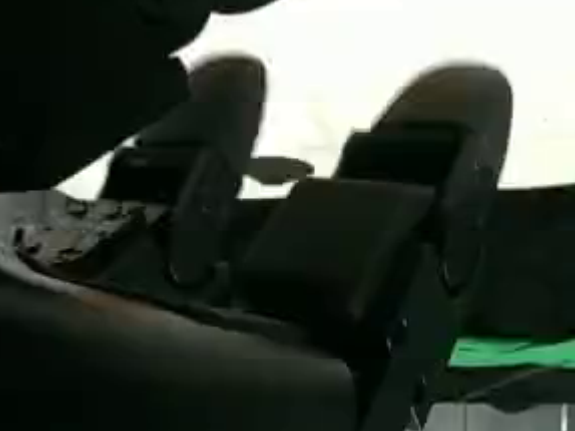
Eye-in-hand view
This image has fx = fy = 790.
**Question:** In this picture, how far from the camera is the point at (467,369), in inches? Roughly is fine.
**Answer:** 42 inches

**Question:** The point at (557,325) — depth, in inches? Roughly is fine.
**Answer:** 32 inches

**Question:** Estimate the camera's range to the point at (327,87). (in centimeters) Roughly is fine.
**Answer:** 43 centimeters

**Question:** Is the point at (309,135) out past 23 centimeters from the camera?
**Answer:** Yes

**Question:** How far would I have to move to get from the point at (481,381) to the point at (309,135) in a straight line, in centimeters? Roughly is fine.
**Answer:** 70 centimeters

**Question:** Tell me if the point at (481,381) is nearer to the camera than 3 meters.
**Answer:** Yes

